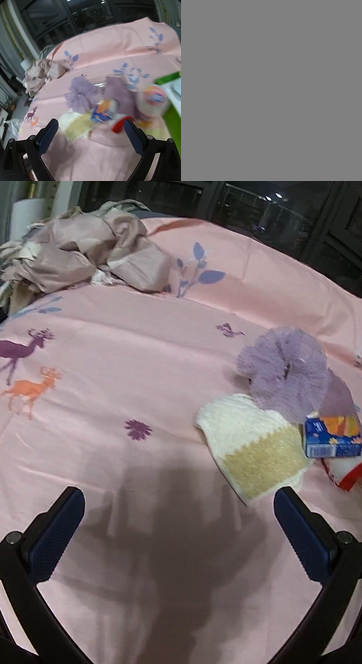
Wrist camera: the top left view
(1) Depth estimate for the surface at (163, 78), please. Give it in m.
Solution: 0.175
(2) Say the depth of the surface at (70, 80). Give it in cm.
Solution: 45.6
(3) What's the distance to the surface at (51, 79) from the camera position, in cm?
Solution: 54.6
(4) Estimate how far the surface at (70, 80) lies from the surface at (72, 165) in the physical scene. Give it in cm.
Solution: 39.4
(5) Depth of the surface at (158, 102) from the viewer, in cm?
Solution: 11.1
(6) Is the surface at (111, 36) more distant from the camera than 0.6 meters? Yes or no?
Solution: No.
